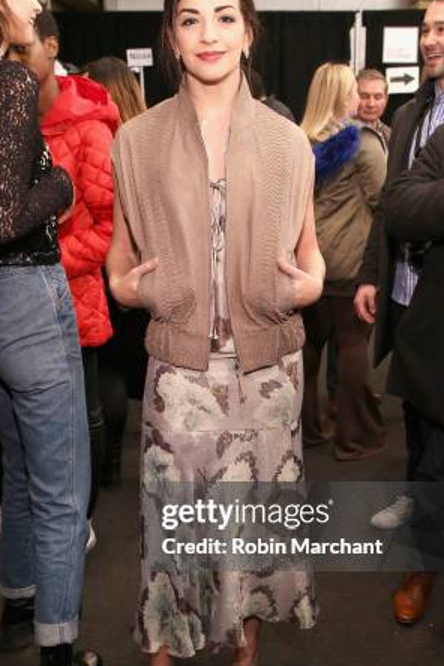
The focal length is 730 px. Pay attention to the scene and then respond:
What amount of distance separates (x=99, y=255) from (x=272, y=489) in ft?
3.05

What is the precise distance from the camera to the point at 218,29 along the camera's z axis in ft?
4.42

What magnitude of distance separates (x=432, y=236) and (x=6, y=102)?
1.09 meters

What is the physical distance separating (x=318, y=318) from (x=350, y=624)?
1.53m

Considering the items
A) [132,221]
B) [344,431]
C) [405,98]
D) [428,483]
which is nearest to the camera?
[132,221]

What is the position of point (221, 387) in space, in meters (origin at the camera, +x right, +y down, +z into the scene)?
(0.00, 0.11, 1.45)

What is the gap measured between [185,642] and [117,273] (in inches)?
31.1

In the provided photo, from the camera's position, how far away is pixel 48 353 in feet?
5.12

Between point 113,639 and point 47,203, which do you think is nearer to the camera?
point 47,203

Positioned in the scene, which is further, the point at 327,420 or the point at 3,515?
the point at 327,420

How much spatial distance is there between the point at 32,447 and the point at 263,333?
589 millimetres

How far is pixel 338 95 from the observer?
311 cm

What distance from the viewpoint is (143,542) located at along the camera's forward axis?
1523 mm

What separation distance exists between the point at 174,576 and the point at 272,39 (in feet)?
22.9

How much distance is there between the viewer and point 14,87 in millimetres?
1406

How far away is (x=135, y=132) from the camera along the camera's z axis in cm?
143

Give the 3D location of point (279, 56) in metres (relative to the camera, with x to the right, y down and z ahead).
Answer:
(0.59, -2.83, 7.63)

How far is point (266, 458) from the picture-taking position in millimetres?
1500

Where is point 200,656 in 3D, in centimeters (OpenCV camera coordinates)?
(-6, 89, 195)

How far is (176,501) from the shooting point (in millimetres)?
1466

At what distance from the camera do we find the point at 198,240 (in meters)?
1.39

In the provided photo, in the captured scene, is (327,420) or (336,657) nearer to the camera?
(336,657)

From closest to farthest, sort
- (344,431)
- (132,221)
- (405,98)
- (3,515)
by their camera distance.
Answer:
1. (132,221)
2. (3,515)
3. (344,431)
4. (405,98)
